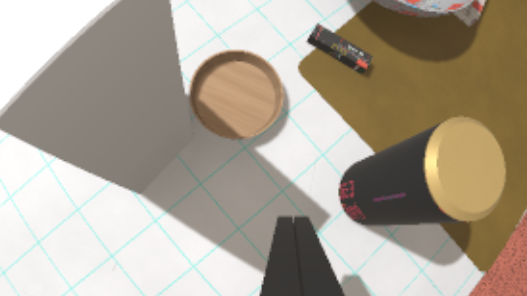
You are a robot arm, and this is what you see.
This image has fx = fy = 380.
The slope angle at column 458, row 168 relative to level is 0°.
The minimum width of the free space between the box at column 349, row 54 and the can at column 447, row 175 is 2.9 in.
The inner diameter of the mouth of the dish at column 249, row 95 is 2.7 in.
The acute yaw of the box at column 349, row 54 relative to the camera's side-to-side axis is 29°.
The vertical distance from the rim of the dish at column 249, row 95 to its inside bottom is 0.5 in.
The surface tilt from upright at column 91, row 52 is 0°.
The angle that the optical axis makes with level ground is 76°.
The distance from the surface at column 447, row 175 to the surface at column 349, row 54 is 6.6 in.
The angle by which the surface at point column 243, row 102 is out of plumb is 90°.
